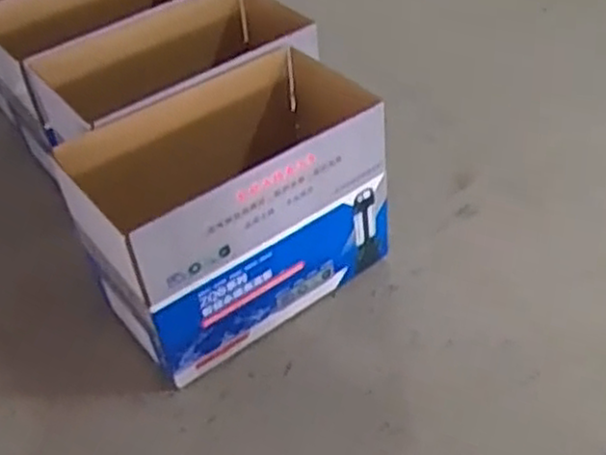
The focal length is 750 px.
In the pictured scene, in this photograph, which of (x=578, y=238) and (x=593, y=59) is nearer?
(x=578, y=238)

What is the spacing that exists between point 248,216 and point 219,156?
188mm

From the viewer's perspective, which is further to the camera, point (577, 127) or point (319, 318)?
point (577, 127)

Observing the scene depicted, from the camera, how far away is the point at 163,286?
0.903m

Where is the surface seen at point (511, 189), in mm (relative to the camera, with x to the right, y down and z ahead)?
(341, -62, 1230)

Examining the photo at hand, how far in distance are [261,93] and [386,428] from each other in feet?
1.681

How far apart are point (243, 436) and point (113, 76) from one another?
1.802 ft

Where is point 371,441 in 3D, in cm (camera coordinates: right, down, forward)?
(8.6, 26.9, 94.7)

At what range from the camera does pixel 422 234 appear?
3.964 feet

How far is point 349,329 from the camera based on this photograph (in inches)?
42.23

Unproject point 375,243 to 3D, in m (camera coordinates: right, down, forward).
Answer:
(0.110, 0.024, 1.142)

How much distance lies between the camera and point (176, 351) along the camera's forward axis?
978mm

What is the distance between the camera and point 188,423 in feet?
3.285

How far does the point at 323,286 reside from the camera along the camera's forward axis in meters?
1.101

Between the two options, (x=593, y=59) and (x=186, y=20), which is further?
(x=593, y=59)

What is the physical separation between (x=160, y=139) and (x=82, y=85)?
0.152 metres

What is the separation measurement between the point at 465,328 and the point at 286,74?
1.503ft

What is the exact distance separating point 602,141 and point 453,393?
1.748 ft

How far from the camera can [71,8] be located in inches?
47.41

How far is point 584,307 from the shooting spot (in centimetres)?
106.8

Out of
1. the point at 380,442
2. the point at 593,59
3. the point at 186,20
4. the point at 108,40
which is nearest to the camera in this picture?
the point at 380,442

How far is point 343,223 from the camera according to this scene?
106.8 cm

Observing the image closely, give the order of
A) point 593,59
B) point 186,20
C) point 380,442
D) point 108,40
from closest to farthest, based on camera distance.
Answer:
point 380,442, point 108,40, point 186,20, point 593,59
